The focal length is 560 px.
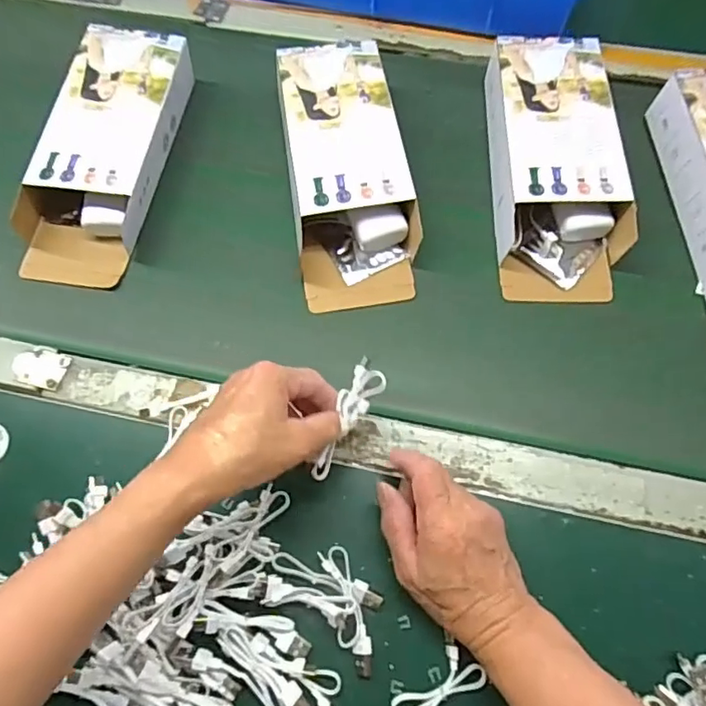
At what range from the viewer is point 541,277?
1.590ft

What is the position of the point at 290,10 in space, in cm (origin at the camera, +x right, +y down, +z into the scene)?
(-7.1, -38.8, 63.4)

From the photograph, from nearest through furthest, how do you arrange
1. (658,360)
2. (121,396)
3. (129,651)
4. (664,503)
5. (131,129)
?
1. (129,651)
2. (664,503)
3. (121,396)
4. (131,129)
5. (658,360)

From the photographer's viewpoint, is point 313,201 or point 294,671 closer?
point 294,671

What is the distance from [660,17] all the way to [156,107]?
2.018 feet

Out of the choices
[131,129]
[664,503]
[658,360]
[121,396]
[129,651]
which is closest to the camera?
[129,651]

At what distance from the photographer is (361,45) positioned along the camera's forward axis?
1.745ft

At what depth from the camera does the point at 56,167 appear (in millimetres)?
484

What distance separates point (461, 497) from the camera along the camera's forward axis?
1.176ft

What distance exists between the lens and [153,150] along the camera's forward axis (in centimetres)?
51.2

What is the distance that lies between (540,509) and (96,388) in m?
0.357

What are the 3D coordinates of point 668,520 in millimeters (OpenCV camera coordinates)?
(227, 120, 403)

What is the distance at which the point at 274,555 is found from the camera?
0.391 metres

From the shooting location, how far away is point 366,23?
0.622 m

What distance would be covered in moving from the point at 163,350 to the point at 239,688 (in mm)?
277

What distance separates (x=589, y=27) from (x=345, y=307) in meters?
0.542

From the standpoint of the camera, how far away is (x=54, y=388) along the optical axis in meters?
0.455

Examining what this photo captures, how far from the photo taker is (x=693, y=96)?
492 millimetres

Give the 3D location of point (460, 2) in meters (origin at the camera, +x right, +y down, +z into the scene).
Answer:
(0.108, -0.355, 0.566)

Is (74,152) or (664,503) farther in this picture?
(74,152)

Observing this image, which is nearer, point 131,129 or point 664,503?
point 664,503

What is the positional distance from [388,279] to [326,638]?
0.945 feet

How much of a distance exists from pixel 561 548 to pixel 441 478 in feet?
0.370
